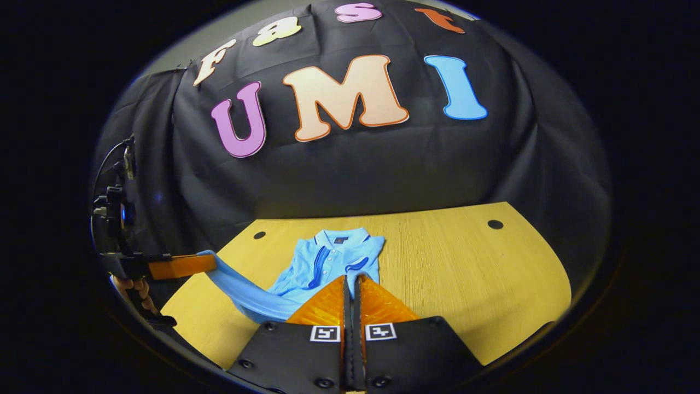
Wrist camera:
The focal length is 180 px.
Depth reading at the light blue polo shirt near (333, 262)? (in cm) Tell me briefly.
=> Estimated at 42.4 centimeters.
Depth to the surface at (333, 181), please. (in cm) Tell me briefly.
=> I'd say 58.6 centimeters.
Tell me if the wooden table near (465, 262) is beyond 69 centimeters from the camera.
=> no
